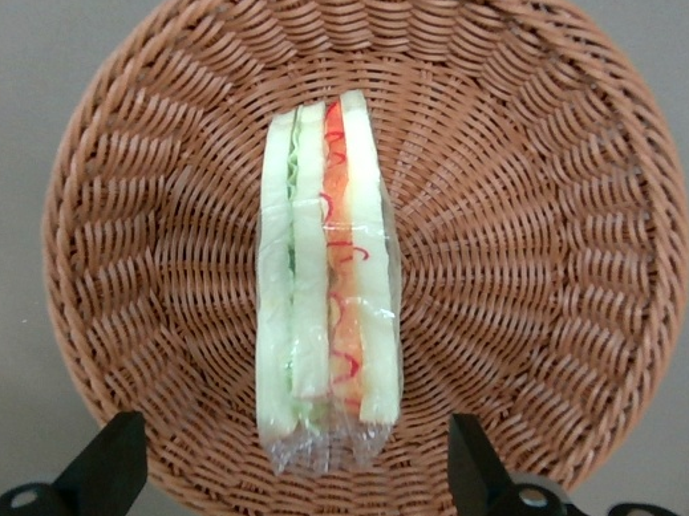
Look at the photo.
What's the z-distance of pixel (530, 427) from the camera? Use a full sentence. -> The distance between the lens and pixel (530, 427) is 270 mm.
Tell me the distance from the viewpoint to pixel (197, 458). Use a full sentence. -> The picture puts pixel (197, 458) at a depth of 269 mm.
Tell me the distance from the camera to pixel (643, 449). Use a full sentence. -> In camera coordinates, pixel (643, 449) has a depth of 309 mm.
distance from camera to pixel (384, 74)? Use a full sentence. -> Pixel (384, 74) lies at roughly 252 mm from the camera.
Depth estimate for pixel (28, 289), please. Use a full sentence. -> The distance from the camera to pixel (28, 289) is 296 mm.
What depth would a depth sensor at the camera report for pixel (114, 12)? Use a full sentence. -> Pixel (114, 12) has a depth from the camera of 263 mm.
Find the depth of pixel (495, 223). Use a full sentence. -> Looking through the camera, pixel (495, 223) is about 263 mm away.
